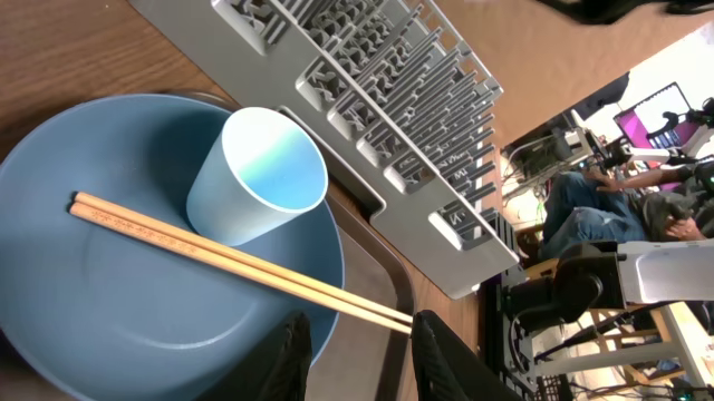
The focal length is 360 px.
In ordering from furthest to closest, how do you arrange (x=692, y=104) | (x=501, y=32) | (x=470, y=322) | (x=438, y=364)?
1. (x=692, y=104)
2. (x=501, y=32)
3. (x=470, y=322)
4. (x=438, y=364)

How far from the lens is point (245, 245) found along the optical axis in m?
0.281

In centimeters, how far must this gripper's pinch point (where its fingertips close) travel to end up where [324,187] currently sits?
15.8

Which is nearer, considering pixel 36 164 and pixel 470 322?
pixel 36 164

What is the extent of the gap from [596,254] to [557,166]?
2472 mm

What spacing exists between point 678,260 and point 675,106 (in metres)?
2.733

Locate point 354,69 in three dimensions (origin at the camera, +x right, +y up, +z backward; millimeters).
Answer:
(-8, 186, -514)

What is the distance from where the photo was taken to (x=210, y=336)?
0.233 m

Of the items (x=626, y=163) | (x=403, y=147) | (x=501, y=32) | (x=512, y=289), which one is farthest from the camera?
(x=626, y=163)

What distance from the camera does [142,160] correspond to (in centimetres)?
24.8

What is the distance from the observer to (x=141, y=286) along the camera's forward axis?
0.219m

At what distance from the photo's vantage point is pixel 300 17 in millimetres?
487

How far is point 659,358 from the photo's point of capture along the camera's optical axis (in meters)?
1.311

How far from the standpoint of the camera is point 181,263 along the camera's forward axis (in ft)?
0.793

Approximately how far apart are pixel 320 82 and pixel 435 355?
29.9cm

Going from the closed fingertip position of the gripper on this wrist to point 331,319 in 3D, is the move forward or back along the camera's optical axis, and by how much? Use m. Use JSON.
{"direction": "forward", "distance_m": 0.153}

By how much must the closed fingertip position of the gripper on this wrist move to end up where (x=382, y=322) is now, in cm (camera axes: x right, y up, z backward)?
(1.7, -5.3, -16.2)

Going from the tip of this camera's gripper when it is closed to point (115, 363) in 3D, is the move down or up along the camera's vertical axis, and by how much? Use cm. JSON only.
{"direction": "down", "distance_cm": 5.2}

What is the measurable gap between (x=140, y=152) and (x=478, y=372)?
0.844 ft

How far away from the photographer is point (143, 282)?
221 mm

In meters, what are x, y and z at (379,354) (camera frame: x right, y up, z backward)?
(0.018, -0.139, -0.325)

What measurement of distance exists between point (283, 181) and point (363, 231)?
0.129 meters

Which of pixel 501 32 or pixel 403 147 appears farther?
pixel 501 32

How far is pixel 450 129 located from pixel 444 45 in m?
0.248

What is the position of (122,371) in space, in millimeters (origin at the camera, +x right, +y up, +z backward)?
(-124, -89, -188)

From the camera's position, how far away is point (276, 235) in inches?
11.72
